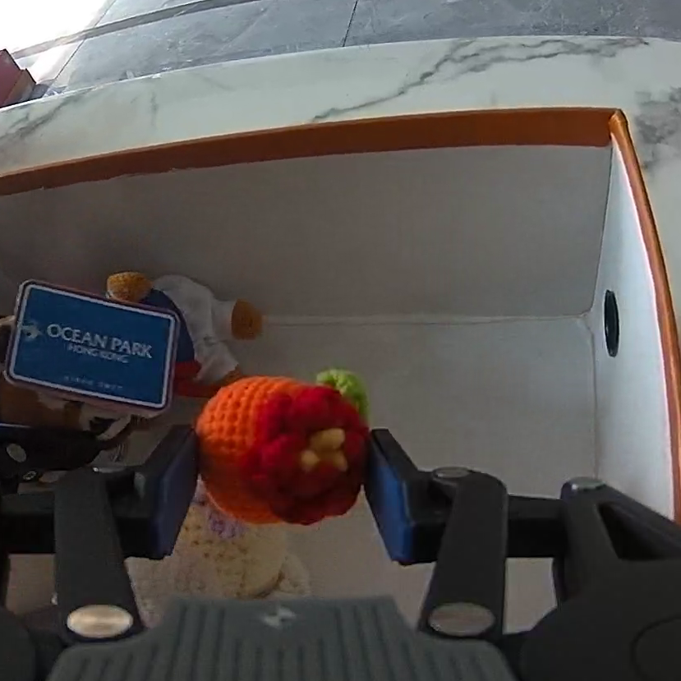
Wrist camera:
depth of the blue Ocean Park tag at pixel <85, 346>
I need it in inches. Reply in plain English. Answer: The camera is separated from the blue Ocean Park tag at pixel <85, 346> by 8.3in.
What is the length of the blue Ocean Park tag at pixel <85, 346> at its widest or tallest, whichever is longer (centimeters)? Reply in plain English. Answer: The longest visible dimension of the blue Ocean Park tag at pixel <85, 346> is 5.9cm.
